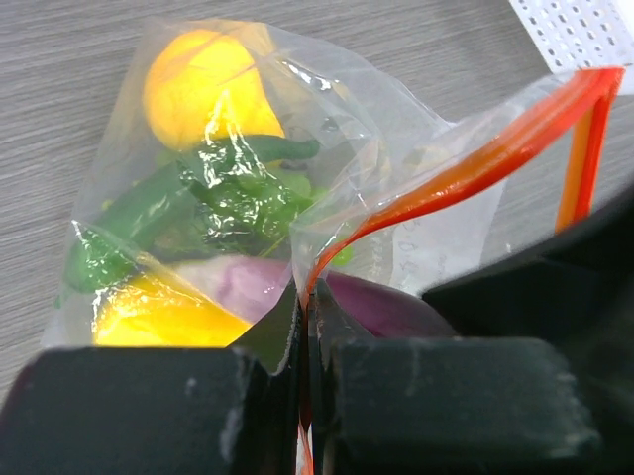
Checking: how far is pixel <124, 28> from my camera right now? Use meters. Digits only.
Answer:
0.257
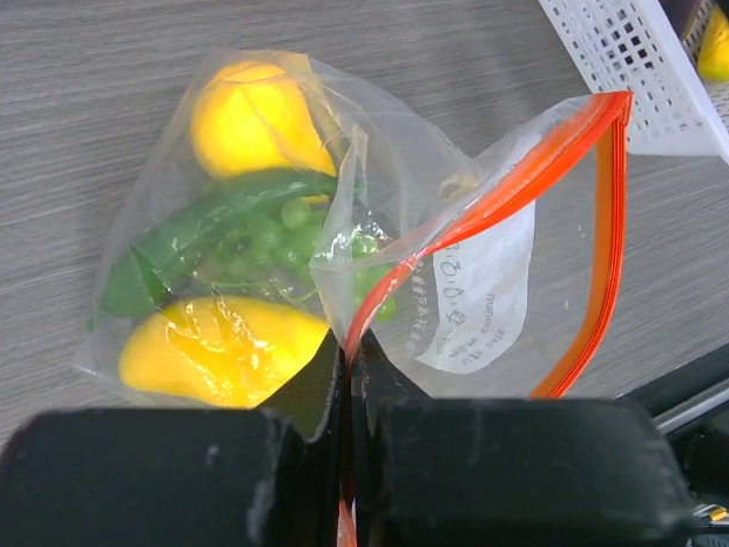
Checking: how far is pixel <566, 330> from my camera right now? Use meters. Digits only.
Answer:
0.391
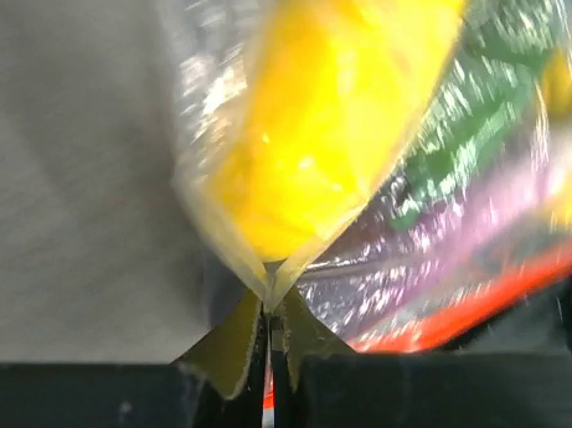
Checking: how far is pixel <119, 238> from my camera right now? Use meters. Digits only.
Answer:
0.171
